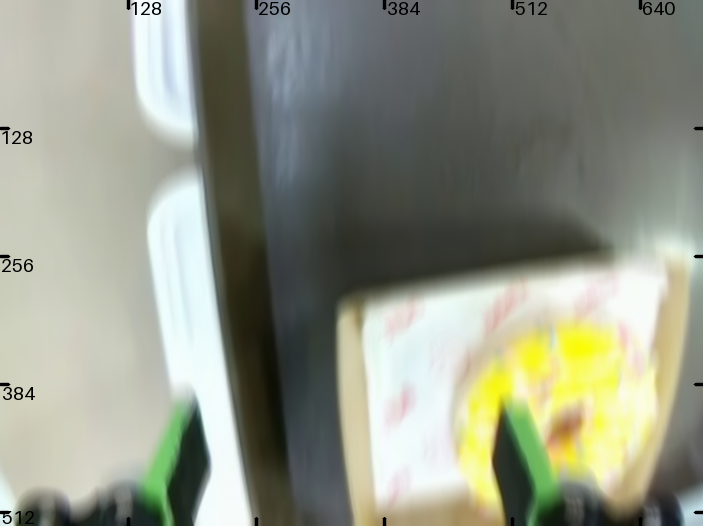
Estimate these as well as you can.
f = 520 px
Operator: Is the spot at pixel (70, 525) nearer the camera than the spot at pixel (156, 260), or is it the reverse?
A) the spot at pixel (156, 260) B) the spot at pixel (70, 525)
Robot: B
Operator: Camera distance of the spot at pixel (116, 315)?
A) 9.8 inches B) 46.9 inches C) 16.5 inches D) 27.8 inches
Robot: C
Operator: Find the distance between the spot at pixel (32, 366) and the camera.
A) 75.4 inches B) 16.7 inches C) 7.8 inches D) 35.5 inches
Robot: B
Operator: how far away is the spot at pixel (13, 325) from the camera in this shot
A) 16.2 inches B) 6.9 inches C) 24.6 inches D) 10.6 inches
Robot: A
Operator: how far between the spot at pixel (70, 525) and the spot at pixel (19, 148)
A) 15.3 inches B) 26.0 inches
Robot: A
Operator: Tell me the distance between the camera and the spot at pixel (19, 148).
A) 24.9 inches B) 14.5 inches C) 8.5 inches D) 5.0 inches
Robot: B
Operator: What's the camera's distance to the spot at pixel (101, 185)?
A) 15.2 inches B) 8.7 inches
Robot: A
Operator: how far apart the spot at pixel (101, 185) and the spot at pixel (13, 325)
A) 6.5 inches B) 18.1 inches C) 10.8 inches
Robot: A
